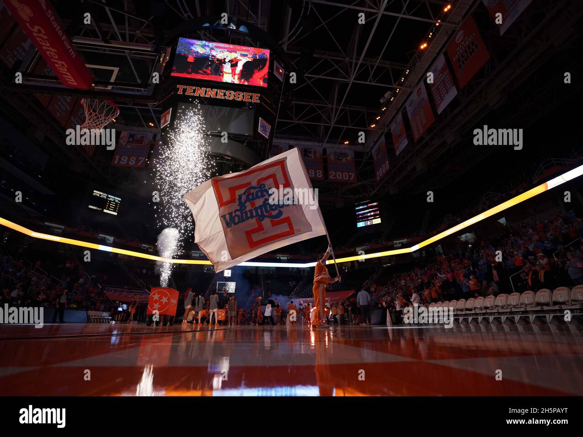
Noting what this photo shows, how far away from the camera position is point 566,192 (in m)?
13.6

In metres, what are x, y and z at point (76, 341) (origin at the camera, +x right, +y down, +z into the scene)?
(-2.09, 1.19, 2.85)

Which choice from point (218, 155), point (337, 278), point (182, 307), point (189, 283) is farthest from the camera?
point (189, 283)

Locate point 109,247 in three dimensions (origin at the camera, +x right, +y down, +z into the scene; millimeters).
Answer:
(-14579, 2290, 23460)

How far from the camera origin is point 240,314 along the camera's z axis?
1987 centimetres

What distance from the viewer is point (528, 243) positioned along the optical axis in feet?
36.3

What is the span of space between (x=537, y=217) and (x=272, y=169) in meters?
18.4

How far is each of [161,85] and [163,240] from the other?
24.8m

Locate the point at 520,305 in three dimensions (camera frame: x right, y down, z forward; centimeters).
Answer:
(580, 220, 738)

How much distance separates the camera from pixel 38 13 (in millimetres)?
5051

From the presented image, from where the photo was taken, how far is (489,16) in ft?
40.8

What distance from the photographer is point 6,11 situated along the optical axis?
9.47m

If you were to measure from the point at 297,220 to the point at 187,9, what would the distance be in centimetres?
1303

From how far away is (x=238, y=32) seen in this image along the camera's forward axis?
414 inches

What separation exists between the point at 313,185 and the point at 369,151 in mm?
6620

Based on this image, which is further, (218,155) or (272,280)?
(272,280)

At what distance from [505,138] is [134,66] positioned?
854 inches

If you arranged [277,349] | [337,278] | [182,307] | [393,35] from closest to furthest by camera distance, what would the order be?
[277,349] < [337,278] < [393,35] < [182,307]

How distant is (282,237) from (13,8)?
5842 mm

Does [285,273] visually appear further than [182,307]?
Yes

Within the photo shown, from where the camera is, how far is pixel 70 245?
2194 cm

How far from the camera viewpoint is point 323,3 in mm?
12407
